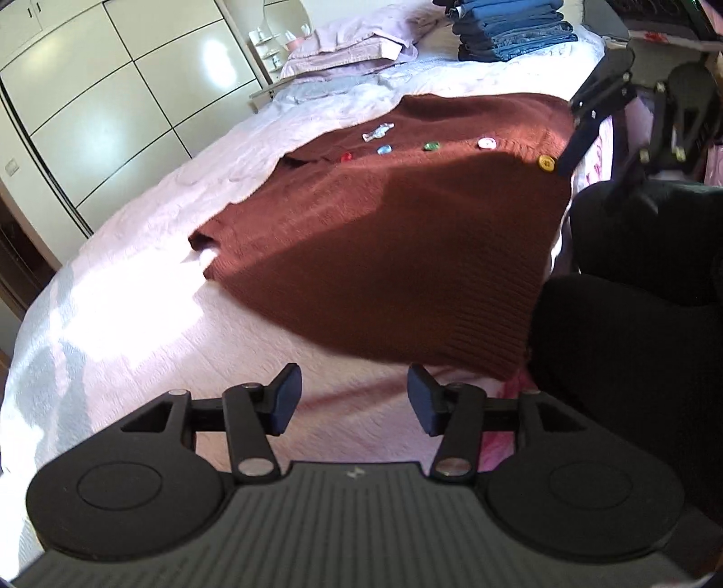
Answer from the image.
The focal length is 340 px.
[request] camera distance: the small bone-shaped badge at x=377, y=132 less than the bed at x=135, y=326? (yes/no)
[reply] no
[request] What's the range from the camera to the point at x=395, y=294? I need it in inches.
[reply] 9.1 in
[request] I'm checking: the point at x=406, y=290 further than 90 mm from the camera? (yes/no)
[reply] yes
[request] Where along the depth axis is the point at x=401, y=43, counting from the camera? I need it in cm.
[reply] 95.6 cm
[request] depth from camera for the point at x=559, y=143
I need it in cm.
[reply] 27.8 cm
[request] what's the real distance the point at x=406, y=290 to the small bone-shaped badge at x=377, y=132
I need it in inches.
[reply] 13.1 in
